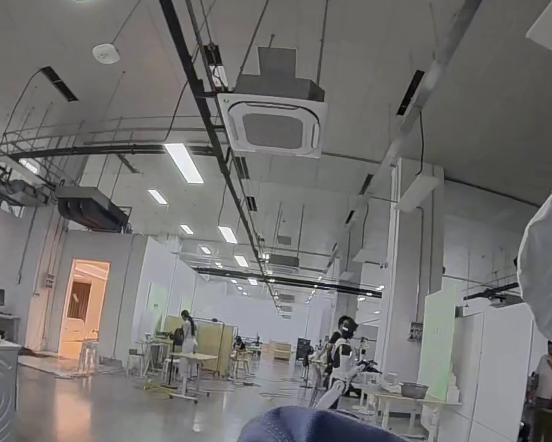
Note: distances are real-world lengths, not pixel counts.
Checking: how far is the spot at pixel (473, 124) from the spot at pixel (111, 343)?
814.2 centimeters
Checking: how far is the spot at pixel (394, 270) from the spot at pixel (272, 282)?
294.5 centimeters
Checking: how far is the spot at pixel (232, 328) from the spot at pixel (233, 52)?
542.9 centimeters
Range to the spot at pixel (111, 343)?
624.2 centimeters
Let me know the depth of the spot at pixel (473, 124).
526.8 centimeters
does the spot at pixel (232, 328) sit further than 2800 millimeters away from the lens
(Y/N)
Y
